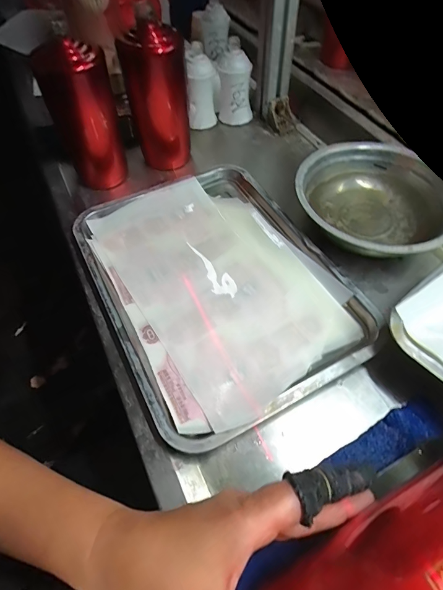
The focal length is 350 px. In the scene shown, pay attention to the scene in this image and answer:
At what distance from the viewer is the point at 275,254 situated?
1.446 feet

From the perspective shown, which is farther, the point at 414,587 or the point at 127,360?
the point at 127,360

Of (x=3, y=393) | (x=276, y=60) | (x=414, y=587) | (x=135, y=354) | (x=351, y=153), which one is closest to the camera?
(x=414, y=587)

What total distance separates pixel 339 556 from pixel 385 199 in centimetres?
44.8

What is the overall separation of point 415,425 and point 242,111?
0.56 m

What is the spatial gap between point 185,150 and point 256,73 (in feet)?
0.64

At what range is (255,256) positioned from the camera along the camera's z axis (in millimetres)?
442

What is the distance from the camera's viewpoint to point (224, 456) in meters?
0.32

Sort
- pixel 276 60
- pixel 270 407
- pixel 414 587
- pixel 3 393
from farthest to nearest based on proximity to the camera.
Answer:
pixel 3 393 > pixel 276 60 > pixel 270 407 > pixel 414 587

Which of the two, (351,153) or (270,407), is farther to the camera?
(351,153)

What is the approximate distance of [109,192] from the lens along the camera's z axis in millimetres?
541

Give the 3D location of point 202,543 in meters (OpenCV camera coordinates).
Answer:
(-0.010, 0.128, 0.181)

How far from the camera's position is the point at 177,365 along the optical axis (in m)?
0.36

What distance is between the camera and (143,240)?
0.45 metres

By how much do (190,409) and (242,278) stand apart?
16.6 centimetres

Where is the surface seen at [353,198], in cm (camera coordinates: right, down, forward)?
(18.7, -13.6, 49.8)

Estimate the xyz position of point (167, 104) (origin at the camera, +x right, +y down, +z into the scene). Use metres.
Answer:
(-0.077, -0.272, 0.501)

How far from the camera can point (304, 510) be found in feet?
0.63

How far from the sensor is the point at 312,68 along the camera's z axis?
0.68 m

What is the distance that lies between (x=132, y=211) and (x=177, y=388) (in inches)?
10.35

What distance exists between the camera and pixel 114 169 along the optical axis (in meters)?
0.53

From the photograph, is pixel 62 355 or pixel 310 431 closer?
pixel 310 431

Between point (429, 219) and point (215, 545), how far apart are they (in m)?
0.46
